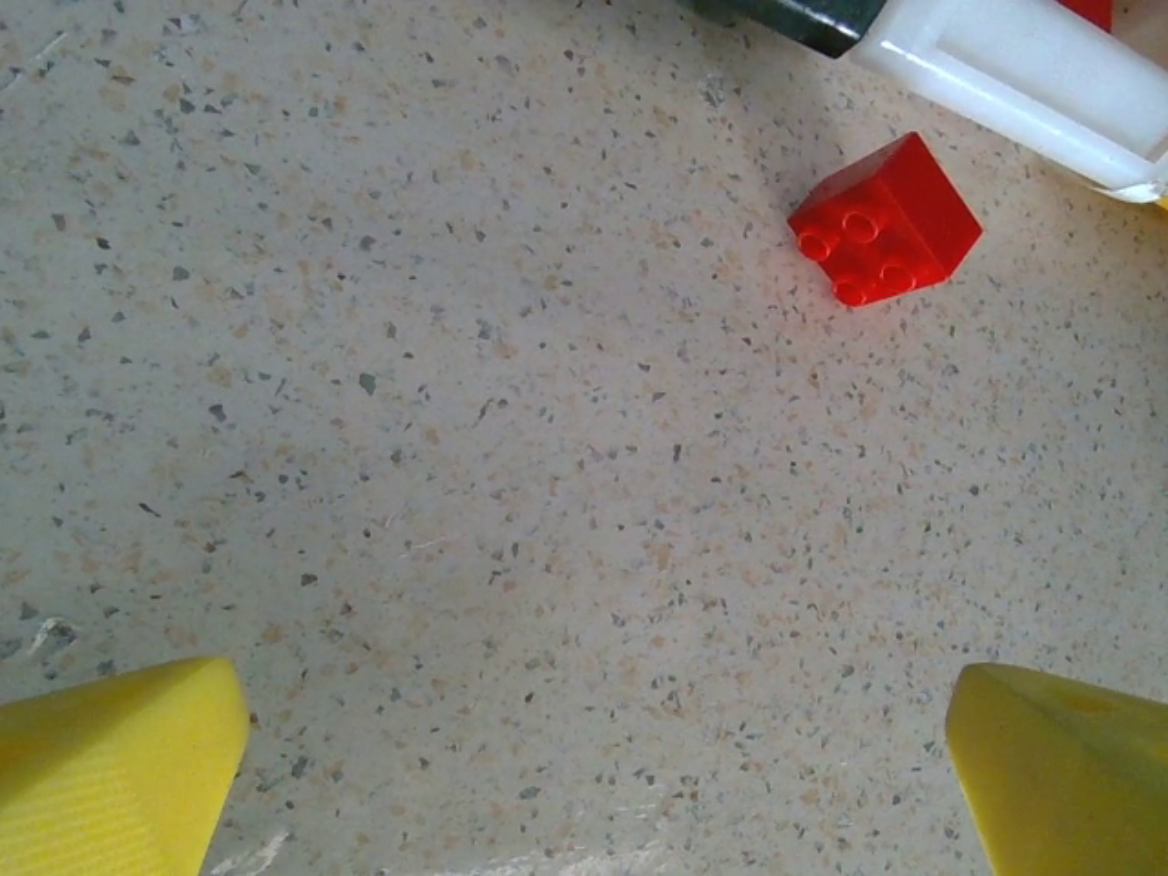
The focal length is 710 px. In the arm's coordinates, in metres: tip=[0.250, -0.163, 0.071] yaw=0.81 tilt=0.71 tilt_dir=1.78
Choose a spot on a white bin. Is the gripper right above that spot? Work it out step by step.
White bin: pixel (1022, 73)
Where the gripper would land: (466, 627)
Error right in the picture ≈ 0.127 m
Error up in the picture ≈ 0.133 m
Picture right, in the arm's axes = (cos(yaw), sin(yaw)) = (cos(0.81), sin(0.81)) = (0.689, 0.724)
Picture up, in the arm's axes = (-sin(yaw), cos(yaw)) = (-0.724, 0.689)
Move = error right × picture right + error up × picture up = 0.127 × (0.689, 0.724) + 0.133 × (-0.724, 0.689) = (-0.009, 0.184) m
Goal = tip + move = (0.250, -0.163) + (-0.009, 0.184) = (0.241, 0.021) m
Length of the move = √((-0.009)² + 0.184²) = 0.184 m
Lined up (within 0.02 m)? 0.184 ≥ 0.02, so no
